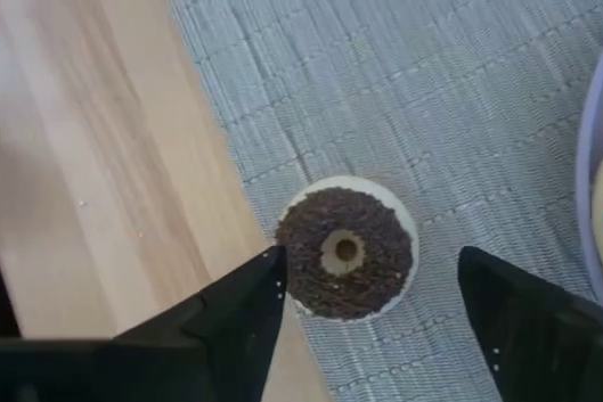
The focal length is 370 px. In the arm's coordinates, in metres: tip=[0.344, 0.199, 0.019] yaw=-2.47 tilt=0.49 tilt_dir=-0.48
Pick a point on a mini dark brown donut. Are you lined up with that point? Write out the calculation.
Mini dark brown donut: at (343, 295)
Where the gripper would land: (384, 267)
Error right in the image ≈ -0.012 m
Error up in the image ≈ -0.009 m
Image right, in the arm's axes = (cos(yaw), sin(yaw)) = (cos(-2.47), sin(-2.47)) = (-0.783, -0.622)
Image up, in the arm's axes = (-sin(yaw), cos(yaw)) = (0.622, -0.783)
Move = error right · image right + error up · image up = -0.012 · (-0.783, -0.622) + (-0.009) · (0.622, -0.783) = (0.004, 0.015) m
Target = tip + move = (0.344, 0.199) + (0.004, 0.015) = (0.348, 0.214) m
Length of the move = √(0.004² + 0.015²) = 0.016 m
Lined up (within 0.02 m)? 0.016 < 0.02, so yes
